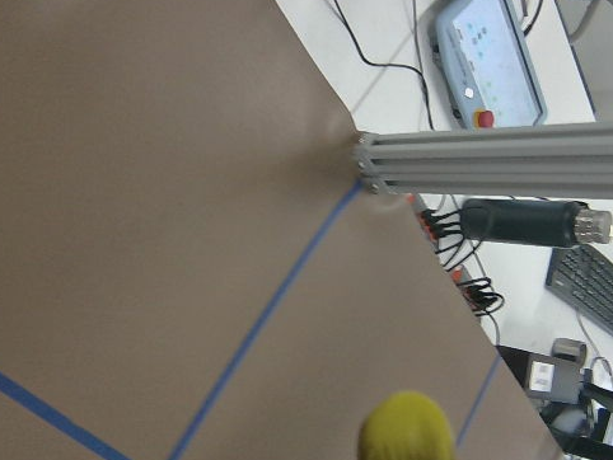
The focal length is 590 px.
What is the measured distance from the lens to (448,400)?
798mm

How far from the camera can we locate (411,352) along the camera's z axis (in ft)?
2.423

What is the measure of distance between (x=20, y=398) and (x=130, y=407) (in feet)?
0.287

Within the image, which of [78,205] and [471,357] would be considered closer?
[78,205]

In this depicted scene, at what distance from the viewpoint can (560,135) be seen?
47.8 centimetres

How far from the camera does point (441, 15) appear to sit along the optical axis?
86.6cm

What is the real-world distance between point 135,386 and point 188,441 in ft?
0.259

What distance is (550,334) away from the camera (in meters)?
1.217

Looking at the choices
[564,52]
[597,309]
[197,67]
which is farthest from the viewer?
[597,309]

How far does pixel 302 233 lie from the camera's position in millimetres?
603

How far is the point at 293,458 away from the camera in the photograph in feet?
2.017

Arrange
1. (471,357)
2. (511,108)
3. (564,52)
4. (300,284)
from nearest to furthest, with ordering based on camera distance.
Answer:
(300,284) < (471,357) < (511,108) < (564,52)

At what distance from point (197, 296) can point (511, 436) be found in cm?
63.7

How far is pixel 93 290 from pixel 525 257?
0.887 meters

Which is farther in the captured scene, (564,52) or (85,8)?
(564,52)

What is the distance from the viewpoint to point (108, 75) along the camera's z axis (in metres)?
0.460

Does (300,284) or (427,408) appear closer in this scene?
(427,408)

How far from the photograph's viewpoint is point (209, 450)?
54.5 centimetres

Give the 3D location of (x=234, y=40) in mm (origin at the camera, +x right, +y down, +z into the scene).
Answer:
(-64, -171, 532)

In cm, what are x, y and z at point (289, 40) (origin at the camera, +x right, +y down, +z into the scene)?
(-1.7, -18.5, 57.3)

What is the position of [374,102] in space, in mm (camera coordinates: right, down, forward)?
(95, -178, 819)

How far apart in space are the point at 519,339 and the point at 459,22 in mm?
609

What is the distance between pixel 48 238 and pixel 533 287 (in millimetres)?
964
